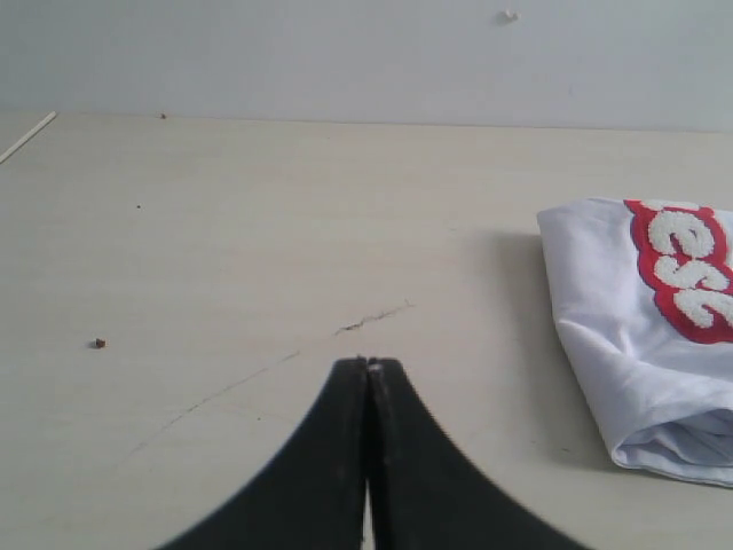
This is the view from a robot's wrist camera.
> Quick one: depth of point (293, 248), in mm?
Somewhere near 460 mm.
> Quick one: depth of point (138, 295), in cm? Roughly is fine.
I'd say 41 cm.
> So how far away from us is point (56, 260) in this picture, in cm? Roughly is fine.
The camera is 44 cm from point (56, 260).
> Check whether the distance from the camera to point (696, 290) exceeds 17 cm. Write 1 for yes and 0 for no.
1
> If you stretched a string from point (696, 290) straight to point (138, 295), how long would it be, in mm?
Straight line: 386 mm.
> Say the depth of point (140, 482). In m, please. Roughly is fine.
About 0.29 m from the camera.
